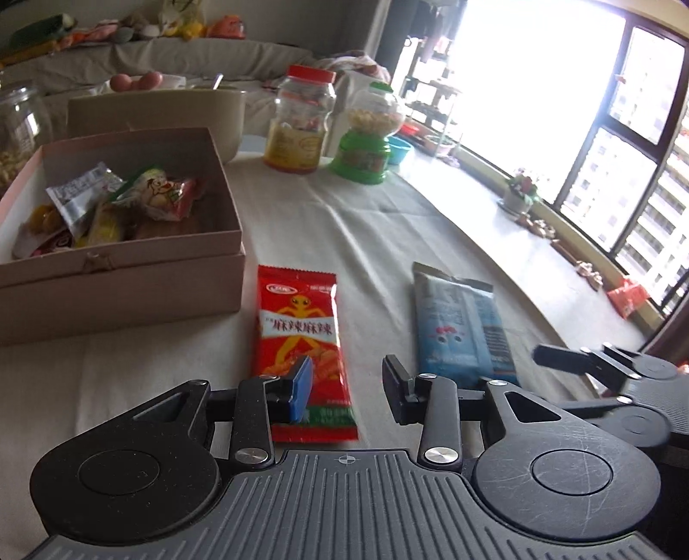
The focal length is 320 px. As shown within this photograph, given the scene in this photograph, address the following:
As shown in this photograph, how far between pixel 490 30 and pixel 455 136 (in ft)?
4.219

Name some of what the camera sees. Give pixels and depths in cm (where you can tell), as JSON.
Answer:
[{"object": "open pink box", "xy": [129, 263], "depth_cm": 15.2}, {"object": "red-lidded plastic jar", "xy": [302, 125], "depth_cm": 38.8}, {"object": "red snack packet", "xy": [302, 340], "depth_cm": 20.1}, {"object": "glass jar", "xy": [22, 125]}, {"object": "green candy dispenser", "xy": [366, 147], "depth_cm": 43.5}, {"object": "beige bowl", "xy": [215, 116], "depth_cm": 32.2}]

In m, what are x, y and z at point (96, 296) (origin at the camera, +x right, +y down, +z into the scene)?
(-0.148, 0.007, 0.150)

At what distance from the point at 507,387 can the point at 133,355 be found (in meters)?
0.198

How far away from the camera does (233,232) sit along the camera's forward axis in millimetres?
176

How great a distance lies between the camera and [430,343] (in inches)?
8.79

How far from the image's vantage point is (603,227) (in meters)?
2.040

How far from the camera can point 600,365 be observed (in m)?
0.184

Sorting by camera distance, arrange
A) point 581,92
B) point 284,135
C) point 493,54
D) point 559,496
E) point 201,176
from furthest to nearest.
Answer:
1. point 493,54
2. point 581,92
3. point 284,135
4. point 201,176
5. point 559,496

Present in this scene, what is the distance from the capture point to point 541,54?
1.936 meters

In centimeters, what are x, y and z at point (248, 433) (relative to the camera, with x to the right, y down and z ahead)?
(-2.3, 3.5, 6.9)

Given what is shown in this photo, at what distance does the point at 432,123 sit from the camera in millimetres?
3248

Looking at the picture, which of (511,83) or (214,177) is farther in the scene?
(511,83)

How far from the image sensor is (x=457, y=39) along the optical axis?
2.301 metres

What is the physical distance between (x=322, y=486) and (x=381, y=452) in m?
0.016

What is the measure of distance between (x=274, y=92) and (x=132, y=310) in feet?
5.317

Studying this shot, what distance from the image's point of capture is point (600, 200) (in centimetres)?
201.9

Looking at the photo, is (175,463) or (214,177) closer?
(175,463)
